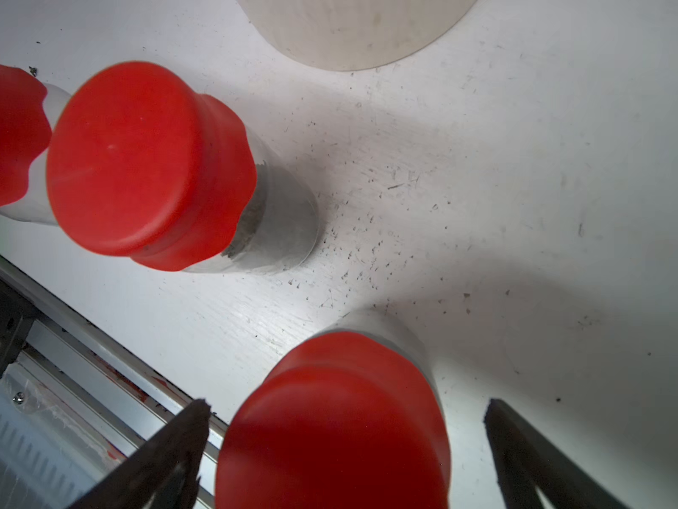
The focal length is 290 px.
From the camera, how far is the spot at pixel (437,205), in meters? about 0.201m
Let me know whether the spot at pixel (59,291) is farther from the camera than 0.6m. no
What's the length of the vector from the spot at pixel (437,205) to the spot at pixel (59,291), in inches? about 13.5in
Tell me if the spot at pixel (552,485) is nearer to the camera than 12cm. yes
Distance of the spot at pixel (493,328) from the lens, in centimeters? about 18.7cm
